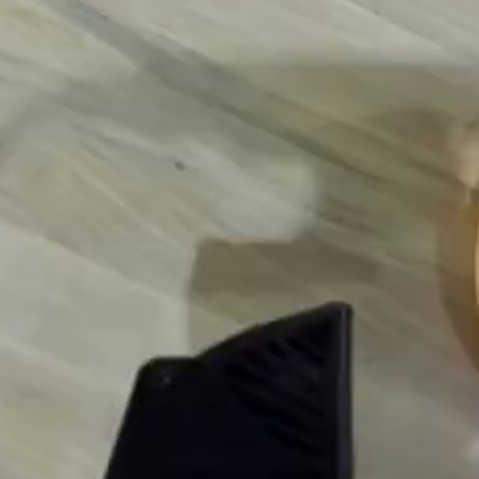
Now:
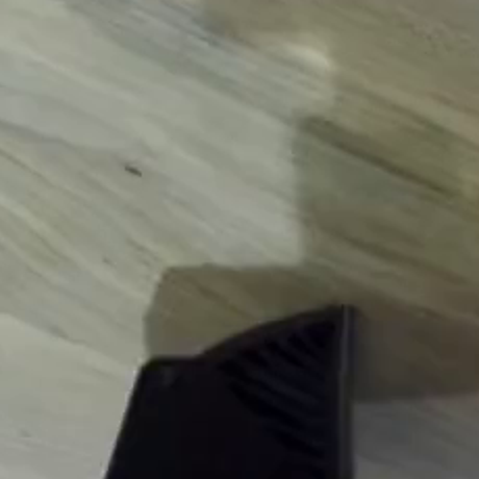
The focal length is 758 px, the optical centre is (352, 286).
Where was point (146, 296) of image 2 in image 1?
[189, 252]
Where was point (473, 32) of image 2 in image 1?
[392, 81]
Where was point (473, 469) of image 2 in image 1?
[408, 371]
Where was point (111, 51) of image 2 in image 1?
[169, 93]
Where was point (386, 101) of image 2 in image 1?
[339, 122]
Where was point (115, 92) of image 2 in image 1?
[171, 118]
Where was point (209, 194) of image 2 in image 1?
[228, 181]
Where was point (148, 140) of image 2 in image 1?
[191, 147]
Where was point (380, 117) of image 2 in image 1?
[336, 133]
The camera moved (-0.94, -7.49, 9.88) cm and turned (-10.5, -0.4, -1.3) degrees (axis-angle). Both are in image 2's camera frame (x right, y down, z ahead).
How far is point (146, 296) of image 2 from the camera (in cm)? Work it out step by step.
Same point in image 1: (189, 252)
Lens distortion: small
With the camera's turn undone = (189, 252) rotated by (10.5, 0.4, 1.3) degrees = (193, 106)
Shift in y = 106 - 296 = -190 px
Pixels from centre = 106 - 286 = -180 px
Depth = (focal length · move down - pixels from centre · move ahead) / shift = (758 · (-7.49) - (-180) · 9.88) / (-190) = (-5677.42 - (-1778.4)) / (-190) = -3899.02 / (-190) = 20.5 cm
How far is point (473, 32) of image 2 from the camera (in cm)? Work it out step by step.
Same point in image 1: (392, 81)
Lens distortion: small
With the camera's turn undone = (392, 81) rotated by (10.5, 0.4, 1.3) degrees = (407, -77)
Shift in y = -77 - 32 = -109 px
Pixels from centre = -77 - 286 = -363 px
Depth = (focal length · move down - pixels from centre · move ahead) / shift = (758 · (-7.49) - (-363) · 9.88) / (-109) = (-5677.42 - (-3586.44)) / (-109) = -2090.98 / (-109) = 19.2 cm
